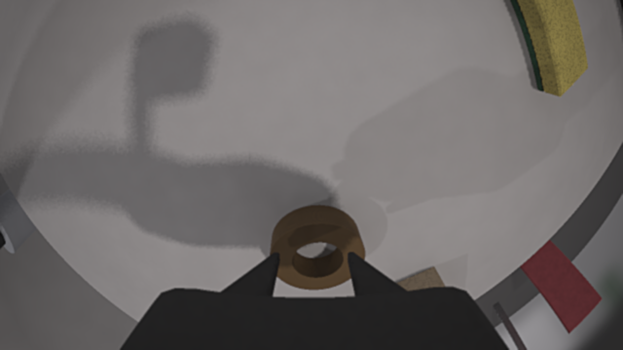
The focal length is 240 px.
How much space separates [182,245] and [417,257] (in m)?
0.18

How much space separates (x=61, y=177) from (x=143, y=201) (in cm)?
9.7

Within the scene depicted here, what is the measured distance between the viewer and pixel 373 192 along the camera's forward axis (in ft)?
0.47

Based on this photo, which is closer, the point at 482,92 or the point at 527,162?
the point at 482,92

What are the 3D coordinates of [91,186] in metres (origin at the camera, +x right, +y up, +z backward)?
(-0.169, -0.009, -0.130)

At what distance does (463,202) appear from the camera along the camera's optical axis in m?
0.15

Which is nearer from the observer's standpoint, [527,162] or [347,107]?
[347,107]

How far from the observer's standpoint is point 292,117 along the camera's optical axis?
12.1 cm

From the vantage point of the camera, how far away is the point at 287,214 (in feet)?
0.48

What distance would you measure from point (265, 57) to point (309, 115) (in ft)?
0.12

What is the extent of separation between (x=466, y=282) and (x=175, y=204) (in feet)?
0.92

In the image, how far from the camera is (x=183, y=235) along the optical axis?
0.498 ft

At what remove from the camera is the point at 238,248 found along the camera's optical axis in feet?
0.52

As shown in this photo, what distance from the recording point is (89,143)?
116 millimetres

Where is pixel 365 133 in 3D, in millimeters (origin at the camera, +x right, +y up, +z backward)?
(29, 23, -127)

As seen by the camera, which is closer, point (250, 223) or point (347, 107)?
point (347, 107)

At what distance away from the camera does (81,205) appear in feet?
0.45
